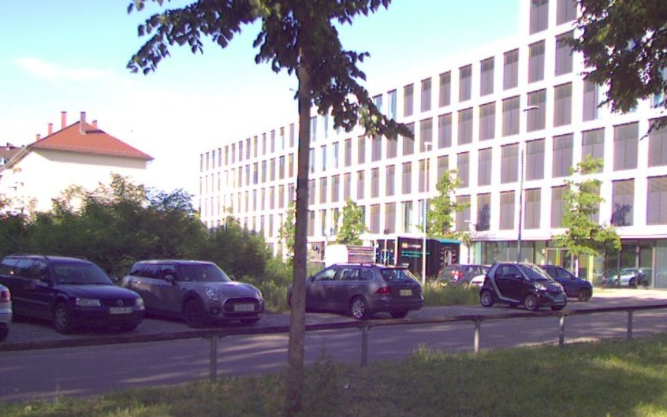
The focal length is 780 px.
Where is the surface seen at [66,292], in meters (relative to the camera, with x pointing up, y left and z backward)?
(-1.60, 5.31, -15.13)

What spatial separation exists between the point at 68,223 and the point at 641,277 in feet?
118

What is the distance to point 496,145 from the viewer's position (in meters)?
61.5

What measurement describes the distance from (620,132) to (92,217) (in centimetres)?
3635

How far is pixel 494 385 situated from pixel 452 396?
922mm

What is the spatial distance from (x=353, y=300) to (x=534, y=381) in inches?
492

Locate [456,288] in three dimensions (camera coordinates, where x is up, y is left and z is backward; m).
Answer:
(-2.77, -4.37, -28.32)

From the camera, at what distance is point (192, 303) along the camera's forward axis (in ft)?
56.5

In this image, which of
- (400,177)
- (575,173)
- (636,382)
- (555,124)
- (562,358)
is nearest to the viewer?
(636,382)

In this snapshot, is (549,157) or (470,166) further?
(470,166)

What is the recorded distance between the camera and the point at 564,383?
8778mm

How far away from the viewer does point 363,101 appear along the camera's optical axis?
709 centimetres

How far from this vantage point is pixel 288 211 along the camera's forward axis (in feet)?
259

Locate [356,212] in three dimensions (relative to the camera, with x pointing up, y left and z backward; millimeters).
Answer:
(-381, -1983, -68839)

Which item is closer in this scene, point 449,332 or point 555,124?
point 449,332

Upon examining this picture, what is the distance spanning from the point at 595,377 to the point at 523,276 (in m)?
17.2

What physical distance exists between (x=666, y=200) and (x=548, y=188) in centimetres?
941

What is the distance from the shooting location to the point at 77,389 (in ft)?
29.5

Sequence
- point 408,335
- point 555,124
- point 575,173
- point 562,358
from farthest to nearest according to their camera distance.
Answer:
point 555,124, point 575,173, point 408,335, point 562,358

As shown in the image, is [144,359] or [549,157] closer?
[144,359]

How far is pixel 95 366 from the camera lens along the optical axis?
11159 mm

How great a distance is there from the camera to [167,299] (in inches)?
705

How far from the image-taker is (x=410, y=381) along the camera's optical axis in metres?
8.25
